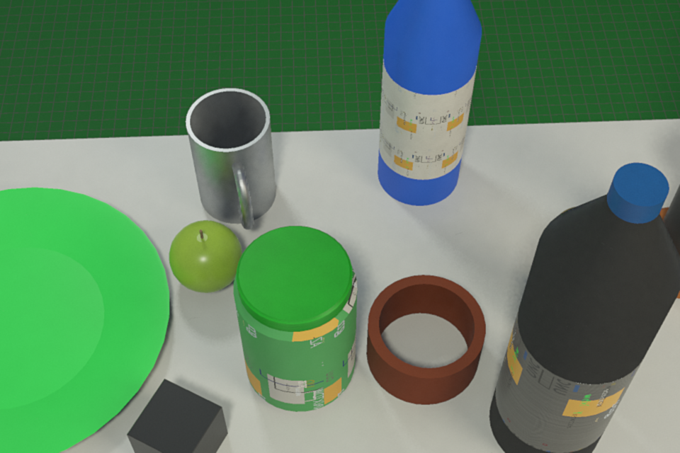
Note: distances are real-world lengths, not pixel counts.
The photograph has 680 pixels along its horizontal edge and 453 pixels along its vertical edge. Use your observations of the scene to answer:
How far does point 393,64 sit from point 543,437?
30.7cm

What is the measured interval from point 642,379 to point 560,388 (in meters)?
0.190

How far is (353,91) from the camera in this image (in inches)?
72.00

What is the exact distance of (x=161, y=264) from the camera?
33.94 inches

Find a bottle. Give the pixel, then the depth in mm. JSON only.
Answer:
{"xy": [586, 317], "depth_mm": 585}

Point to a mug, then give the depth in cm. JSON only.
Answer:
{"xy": [234, 166], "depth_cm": 83.2}

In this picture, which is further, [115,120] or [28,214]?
[115,120]

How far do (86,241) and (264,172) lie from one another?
170 mm

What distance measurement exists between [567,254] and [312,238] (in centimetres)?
20.7

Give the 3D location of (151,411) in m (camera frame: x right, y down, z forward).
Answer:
(-0.141, 0.138, 0.747)

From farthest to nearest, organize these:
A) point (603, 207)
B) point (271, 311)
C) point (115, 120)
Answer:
point (115, 120) > point (271, 311) > point (603, 207)

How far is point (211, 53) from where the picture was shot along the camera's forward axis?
6.180 feet

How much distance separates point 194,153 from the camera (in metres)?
0.849

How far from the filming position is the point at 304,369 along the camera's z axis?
73.5 centimetres

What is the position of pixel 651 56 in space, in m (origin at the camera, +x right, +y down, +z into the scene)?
(0.584, -0.319, 1.879)

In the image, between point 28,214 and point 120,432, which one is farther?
point 28,214

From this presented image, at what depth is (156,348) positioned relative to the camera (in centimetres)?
81.6

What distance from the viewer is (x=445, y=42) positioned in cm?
75.7

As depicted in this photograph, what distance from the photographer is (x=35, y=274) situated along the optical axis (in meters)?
0.871
